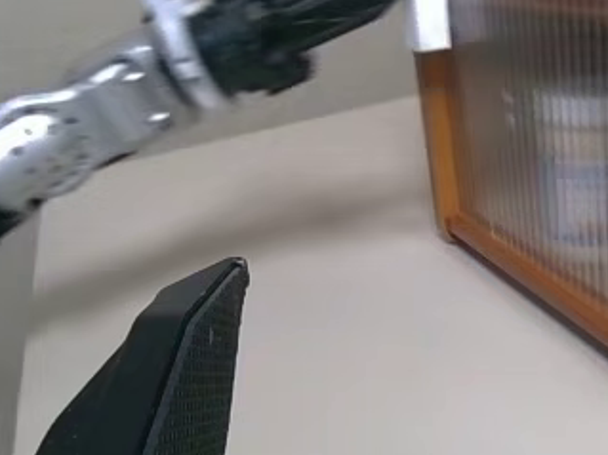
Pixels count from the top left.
The estimated depth of the spot at x=563, y=231 from the camera is 37 centimetres.
Out of the spot at x=515, y=286 and the spot at x=384, y=235, the one further from the camera is the spot at x=384, y=235.
The straight-line distance between the spot at x=222, y=8 and the spot at x=563, y=231 is 21 centimetres.
The camera depth at the spot at x=580, y=265 is 36 centimetres.
